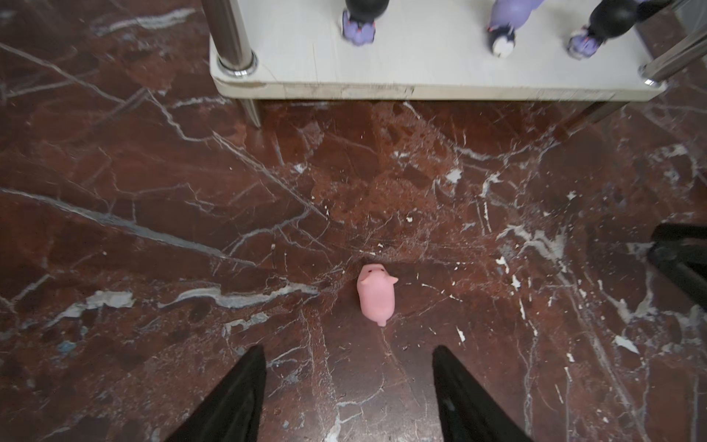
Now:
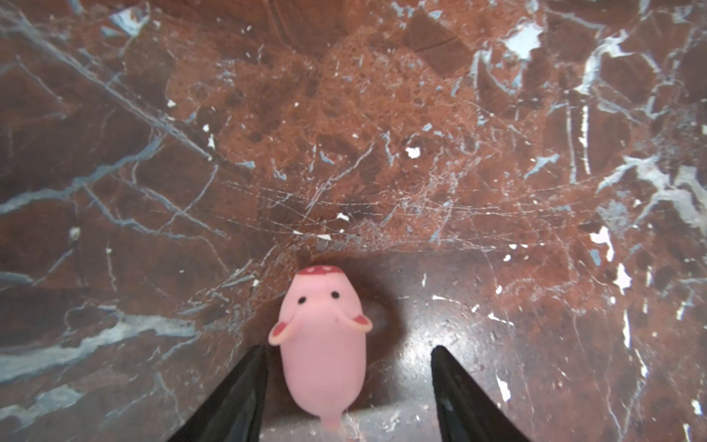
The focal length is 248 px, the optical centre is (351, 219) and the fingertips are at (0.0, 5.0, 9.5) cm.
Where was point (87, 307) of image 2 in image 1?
[275, 277]
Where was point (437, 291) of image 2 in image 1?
[424, 282]
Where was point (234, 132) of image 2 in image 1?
[336, 209]
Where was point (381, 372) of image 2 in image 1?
[399, 319]
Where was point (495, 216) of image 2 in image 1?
[448, 249]
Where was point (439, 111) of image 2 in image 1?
[419, 203]
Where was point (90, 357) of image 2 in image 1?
[274, 300]
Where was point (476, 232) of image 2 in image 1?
[440, 255]
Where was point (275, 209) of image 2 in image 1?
[352, 241]
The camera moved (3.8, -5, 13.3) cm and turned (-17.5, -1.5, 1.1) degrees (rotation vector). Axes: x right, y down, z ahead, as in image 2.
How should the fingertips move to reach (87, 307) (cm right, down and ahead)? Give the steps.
Match in image 1: (275, 277)
Lens distortion: small
With the camera's turn undone = (275, 277) rotated by (17.5, 1.5, -1.1) degrees = (284, 201)
Parallax in x = 284 - 87 = 197 px
Pixels from centre = 284 - 351 = -67 px
Depth = (focal length * move right - pixels from centre * move ahead) / parallax = (248 * 3.8 - (-67) * 13.3) / 197 = (942.4 - (-891.1)) / 197 = 1833.5 / 197 = 9.3 cm
Right of the camera ≈ -9.9 cm
Down from the camera ≈ 3.1 cm
Offset = (right, down, depth) - fingertips = (-9.9, 3.1, 9.3) - (0.0, 5.0, 9.5) = (-9.9, -1.9, -0.2) cm
Would the fingertips close on that exact spot? no
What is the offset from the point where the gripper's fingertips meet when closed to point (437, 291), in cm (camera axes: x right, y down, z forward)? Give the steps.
Match in image 1: (424, 282)
Lens distortion: small
With the camera's turn undone = (424, 282) rotated by (17.5, 1.5, -1.1) degrees = (429, 204)
Parallax in y = 204 - 291 = -87 px
Pixels from centre = 204 - 219 = -15 px
Depth = (focal length * move down - pixels from centre * move ahead) / parallax = (248 * (-5) - (-15) * 13.3) / (-87) = (-1240 - (-199.5)) / (-87) = -1040.5 / (-87) = 12.0 cm
Right of the camera ≈ 4.2 cm
Down from the camera ≈ 3.3 cm
Offset = (right, down, depth) - fingertips = (4.2, 3.3, 12.0) - (0.0, 5.0, 9.5) = (4.2, -1.7, 2.5) cm
Would the fingertips close on that exact spot? no
